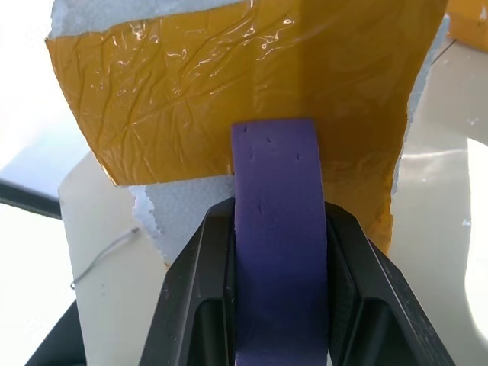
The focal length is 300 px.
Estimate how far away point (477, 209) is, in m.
0.216
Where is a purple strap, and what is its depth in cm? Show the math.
Position in the image: (274, 175)
Edge pixels: (236, 243), (326, 242)
Span in the image = √((326 - 236)² + (243 - 242)²) = 90 px
True span ≈ 2.1 cm
Distance = focal length × true span / span in the image = 300 × 2.1 / 90 = 7.0 cm
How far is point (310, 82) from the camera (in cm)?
7.6
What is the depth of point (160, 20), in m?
0.073
